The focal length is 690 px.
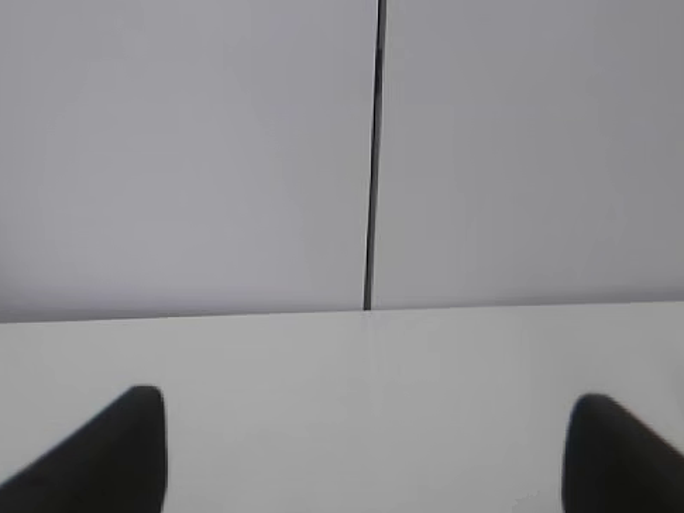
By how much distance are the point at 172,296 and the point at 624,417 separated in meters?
0.611

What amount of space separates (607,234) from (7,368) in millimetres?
580

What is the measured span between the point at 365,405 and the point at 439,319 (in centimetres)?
16.0

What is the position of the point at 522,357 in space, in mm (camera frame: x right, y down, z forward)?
(165, 92, 634)

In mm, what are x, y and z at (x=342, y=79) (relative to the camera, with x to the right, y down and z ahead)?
(0, -155, 602)

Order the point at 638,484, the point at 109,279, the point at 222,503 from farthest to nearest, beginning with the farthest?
the point at 109,279
the point at 222,503
the point at 638,484

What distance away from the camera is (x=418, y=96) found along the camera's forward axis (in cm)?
61.7

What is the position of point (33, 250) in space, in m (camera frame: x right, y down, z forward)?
(-0.281, -0.006, 0.645)

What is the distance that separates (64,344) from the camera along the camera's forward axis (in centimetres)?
65.1

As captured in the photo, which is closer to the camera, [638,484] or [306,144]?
[638,484]

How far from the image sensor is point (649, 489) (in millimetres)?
90

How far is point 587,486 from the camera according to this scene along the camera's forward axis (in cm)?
11.0

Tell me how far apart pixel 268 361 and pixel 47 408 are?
181 millimetres

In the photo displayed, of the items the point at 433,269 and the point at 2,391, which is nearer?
the point at 2,391

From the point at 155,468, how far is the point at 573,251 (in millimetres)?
655

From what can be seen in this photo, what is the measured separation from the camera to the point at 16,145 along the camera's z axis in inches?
23.65

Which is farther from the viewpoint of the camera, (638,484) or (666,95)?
(666,95)

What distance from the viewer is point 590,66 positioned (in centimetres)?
62.3

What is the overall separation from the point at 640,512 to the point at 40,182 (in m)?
0.614

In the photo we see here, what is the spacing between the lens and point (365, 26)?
0.584 metres

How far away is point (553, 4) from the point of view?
1.949 feet

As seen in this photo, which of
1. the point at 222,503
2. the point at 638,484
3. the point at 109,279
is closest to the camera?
the point at 638,484

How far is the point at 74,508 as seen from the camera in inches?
3.39
